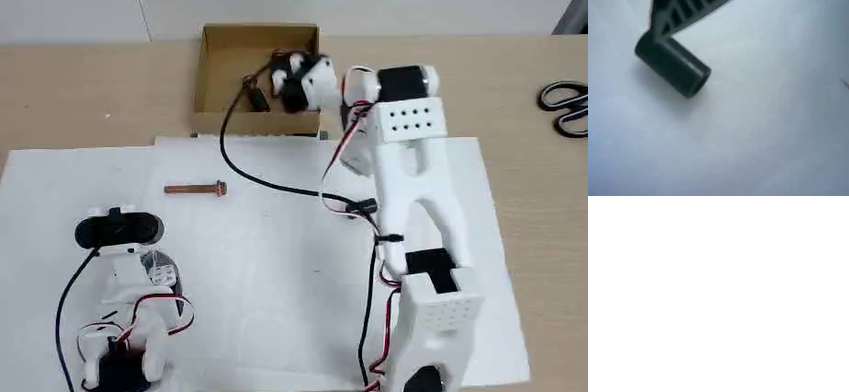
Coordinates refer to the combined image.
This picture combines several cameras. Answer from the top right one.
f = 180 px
Quick one: depth of the point at (700, 90)?
Options: 9 inches | 5 inches
Answer: 9 inches
Give me the range from the camera to the point at (699, 93).
Options: 9 inches | 19 inches
Answer: 9 inches
